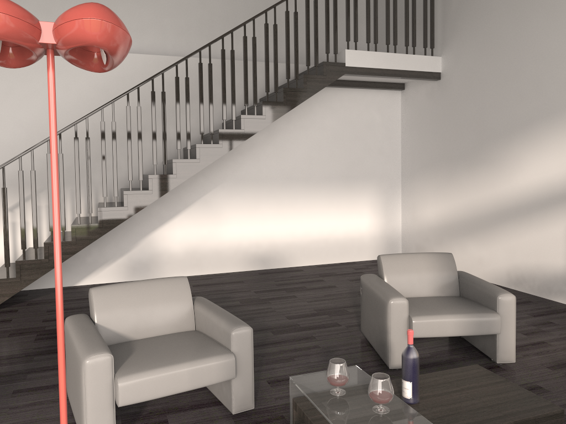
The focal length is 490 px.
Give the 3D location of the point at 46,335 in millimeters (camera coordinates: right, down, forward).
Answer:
(-2108, 1271, 4370)

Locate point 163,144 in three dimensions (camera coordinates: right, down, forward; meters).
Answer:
(-1.37, -0.55, 5.62)

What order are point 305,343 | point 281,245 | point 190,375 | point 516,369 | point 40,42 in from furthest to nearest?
point 281,245 → point 305,343 → point 516,369 → point 190,375 → point 40,42

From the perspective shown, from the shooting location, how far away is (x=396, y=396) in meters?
2.34

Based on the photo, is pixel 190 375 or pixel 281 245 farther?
pixel 281 245

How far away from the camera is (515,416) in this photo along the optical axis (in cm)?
234

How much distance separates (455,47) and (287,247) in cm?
363

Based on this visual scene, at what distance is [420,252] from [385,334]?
166 inches

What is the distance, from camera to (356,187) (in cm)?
761

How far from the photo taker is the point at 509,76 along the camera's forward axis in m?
5.73

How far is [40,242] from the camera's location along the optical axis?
6.12 metres

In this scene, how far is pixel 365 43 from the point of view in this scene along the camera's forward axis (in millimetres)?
8690

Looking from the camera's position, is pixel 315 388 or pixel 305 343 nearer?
pixel 315 388

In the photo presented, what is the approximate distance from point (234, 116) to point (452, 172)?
309 centimetres

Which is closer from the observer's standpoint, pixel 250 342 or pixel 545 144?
pixel 250 342

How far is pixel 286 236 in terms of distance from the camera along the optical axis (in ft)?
23.8

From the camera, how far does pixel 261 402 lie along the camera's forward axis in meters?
3.04

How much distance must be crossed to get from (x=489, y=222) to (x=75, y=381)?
16.7 ft

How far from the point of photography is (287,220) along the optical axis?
7.24 m

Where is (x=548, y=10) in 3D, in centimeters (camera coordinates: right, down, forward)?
(282, -195, 521)

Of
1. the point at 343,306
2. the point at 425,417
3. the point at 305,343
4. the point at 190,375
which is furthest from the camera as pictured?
the point at 343,306

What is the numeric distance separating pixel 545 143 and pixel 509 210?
899mm

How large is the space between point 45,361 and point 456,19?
6.17m
